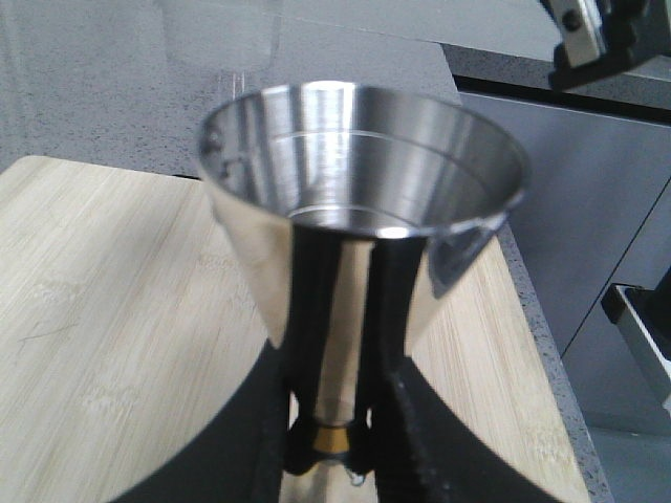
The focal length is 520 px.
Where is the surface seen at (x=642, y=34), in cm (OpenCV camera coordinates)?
(6.1, -3.9, 10.3)

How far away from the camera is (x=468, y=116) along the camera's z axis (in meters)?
0.110

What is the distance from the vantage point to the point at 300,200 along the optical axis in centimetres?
12.4

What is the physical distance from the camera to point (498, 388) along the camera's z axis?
0.215 metres

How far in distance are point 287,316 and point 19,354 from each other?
0.159 metres

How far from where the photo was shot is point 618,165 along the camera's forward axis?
78.0 centimetres

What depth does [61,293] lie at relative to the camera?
21.9cm

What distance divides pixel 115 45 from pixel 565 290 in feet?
2.657

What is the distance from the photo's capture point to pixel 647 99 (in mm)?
716

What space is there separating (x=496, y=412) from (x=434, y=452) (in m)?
0.146

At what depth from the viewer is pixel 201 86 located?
0.460 metres

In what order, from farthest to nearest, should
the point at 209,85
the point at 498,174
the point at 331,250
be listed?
the point at 209,85, the point at 498,174, the point at 331,250

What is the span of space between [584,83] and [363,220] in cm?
5.8

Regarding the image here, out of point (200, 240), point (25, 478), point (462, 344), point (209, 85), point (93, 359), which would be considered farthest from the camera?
point (209, 85)

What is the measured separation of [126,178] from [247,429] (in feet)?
0.813

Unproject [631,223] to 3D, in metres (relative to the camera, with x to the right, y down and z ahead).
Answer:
(0.474, -0.011, 0.837)

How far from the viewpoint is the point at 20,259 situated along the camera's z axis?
231 millimetres

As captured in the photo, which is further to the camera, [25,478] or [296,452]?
[25,478]

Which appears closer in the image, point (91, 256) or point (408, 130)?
point (408, 130)

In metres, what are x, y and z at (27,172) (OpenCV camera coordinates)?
(-0.167, -0.032, 0.282)

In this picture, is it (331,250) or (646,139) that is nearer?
(331,250)

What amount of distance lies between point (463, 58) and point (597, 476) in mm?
599

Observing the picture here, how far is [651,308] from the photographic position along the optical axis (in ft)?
1.346
